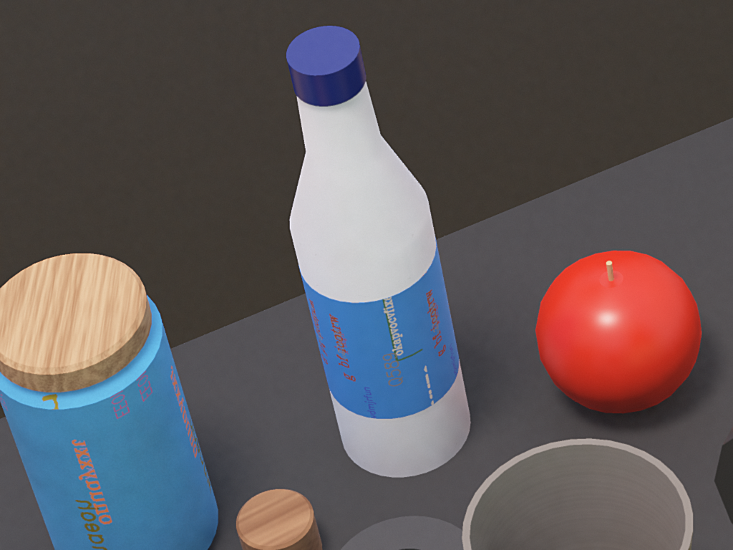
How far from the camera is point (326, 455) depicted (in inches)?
51.46

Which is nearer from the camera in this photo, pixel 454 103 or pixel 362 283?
pixel 362 283

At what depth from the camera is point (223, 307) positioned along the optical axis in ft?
6.167

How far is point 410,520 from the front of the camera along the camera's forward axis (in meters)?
1.247

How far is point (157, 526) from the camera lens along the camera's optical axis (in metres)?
1.235

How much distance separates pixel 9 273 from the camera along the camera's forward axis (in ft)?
5.868

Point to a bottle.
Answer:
[371, 272]

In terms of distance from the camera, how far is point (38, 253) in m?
1.787

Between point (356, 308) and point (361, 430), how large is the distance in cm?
8.3

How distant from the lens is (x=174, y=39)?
67.81 inches

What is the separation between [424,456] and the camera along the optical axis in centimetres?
128.3

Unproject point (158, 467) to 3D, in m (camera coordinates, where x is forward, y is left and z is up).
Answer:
(1.216, 0.089, -0.082)

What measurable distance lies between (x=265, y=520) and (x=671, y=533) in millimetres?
194

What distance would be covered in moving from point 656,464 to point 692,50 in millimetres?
794

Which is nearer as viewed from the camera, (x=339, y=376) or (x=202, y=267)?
(x=339, y=376)

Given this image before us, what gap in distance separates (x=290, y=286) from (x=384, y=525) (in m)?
0.655

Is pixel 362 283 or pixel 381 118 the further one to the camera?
pixel 381 118

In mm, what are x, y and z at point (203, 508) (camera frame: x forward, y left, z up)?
(1259, 72, -103)
